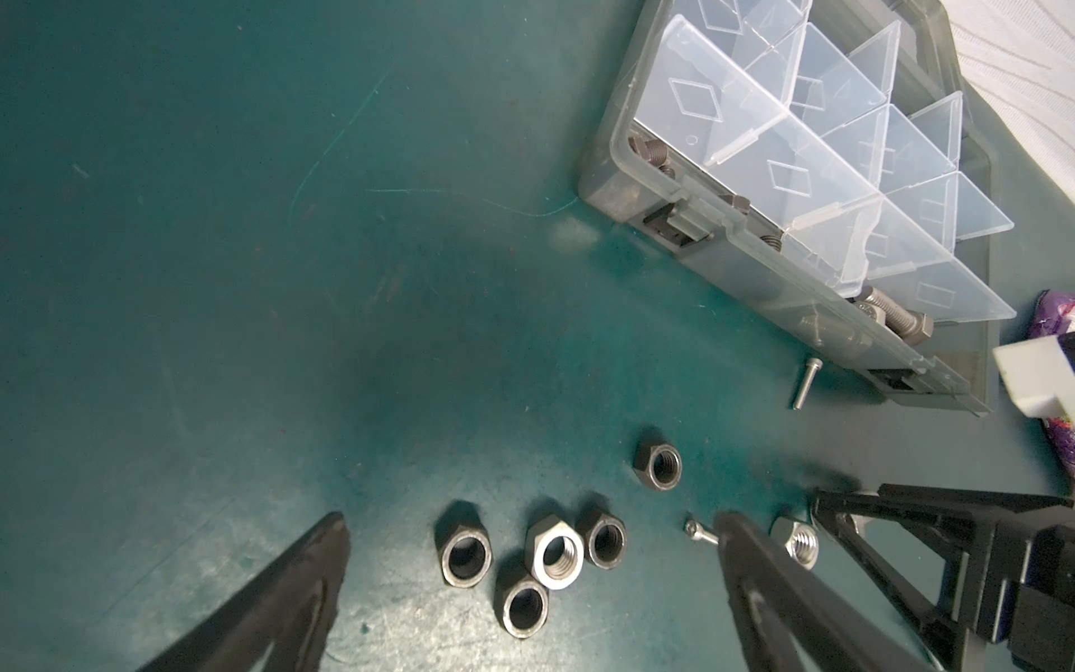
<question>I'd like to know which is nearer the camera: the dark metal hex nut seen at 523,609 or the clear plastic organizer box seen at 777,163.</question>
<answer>Checking the dark metal hex nut seen at 523,609 against the clear plastic organizer box seen at 777,163, the one with less depth is the dark metal hex nut.</answer>
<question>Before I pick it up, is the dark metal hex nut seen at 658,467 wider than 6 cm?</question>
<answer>No</answer>
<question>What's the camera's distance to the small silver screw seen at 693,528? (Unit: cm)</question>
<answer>The small silver screw seen at 693,528 lies at roughly 20.1 cm from the camera.</answer>
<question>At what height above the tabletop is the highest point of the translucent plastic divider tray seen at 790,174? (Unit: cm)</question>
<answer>Measured up from the tabletop, the highest point of the translucent plastic divider tray seen at 790,174 is at 5.5 cm.</answer>
